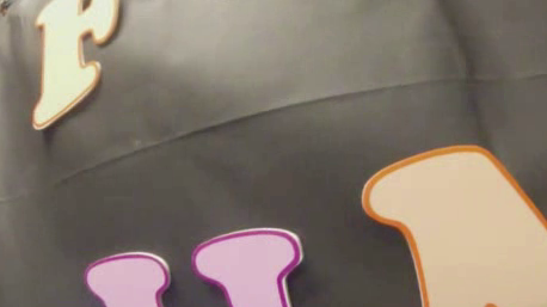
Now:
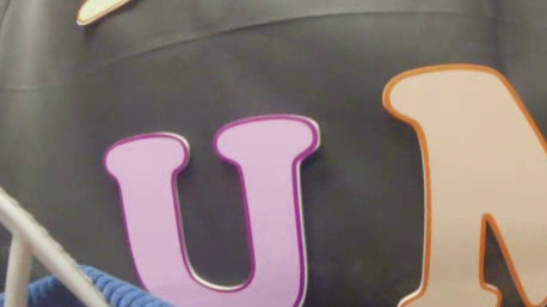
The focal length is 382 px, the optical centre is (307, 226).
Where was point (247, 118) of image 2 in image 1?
[224, 235]
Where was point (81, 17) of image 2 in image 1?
[37, 120]
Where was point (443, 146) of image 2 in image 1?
[434, 245]
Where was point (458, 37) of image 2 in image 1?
[434, 111]
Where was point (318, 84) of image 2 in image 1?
[292, 185]
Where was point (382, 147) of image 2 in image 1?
[369, 249]
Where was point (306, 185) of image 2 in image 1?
[295, 300]
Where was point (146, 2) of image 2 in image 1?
[98, 102]
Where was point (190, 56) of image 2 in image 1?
[153, 164]
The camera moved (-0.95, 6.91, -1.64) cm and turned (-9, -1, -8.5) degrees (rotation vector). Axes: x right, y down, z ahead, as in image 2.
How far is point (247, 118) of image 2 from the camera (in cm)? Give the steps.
In image 1: (224, 235)
Lens distortion: too large to triangulate
Estimated depth ≈ 41.3 cm
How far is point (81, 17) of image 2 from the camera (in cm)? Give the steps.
In image 1: (37, 120)
Lens distortion: too large to triangulate
Estimated depth ≈ 47.9 cm
